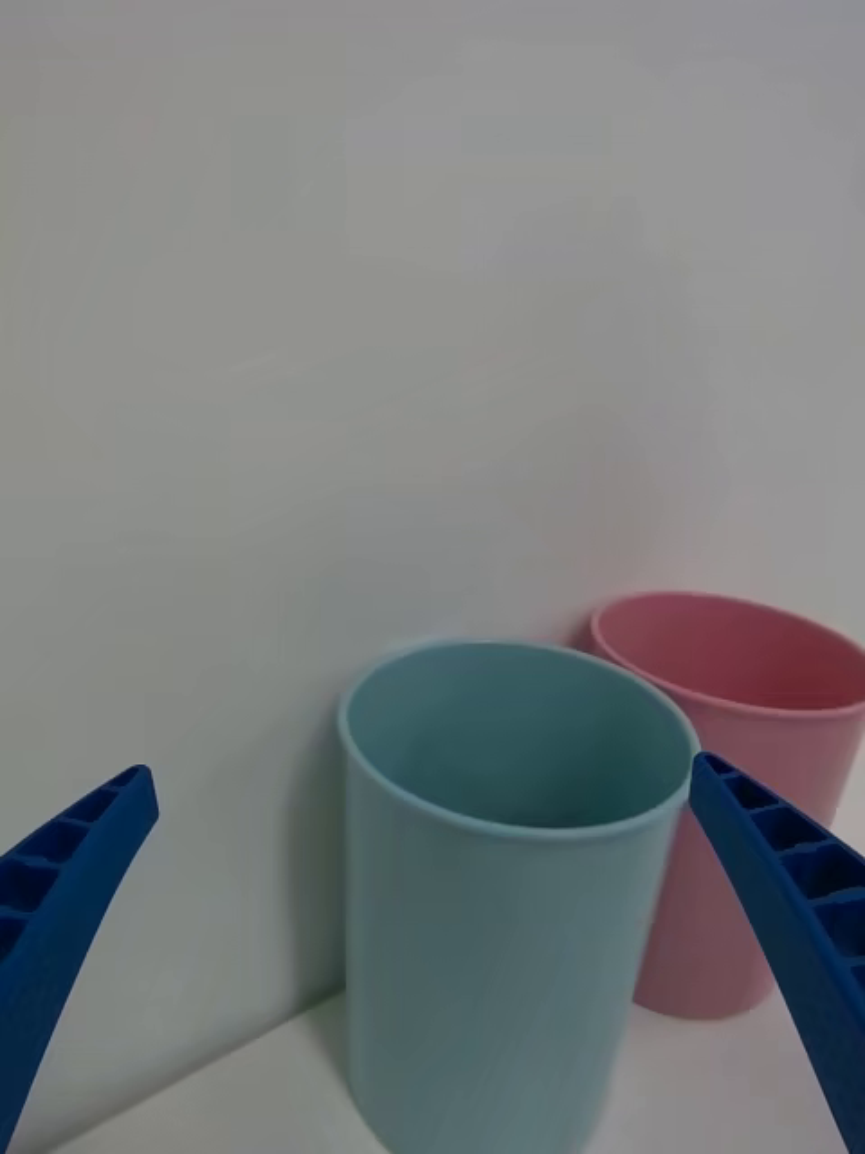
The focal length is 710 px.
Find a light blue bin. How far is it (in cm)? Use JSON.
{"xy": [485, 974], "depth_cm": 29.2}
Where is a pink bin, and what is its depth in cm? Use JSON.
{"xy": [755, 723], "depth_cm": 35.1}
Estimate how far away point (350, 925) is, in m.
0.345
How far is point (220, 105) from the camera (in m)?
0.266
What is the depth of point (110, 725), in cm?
31.1
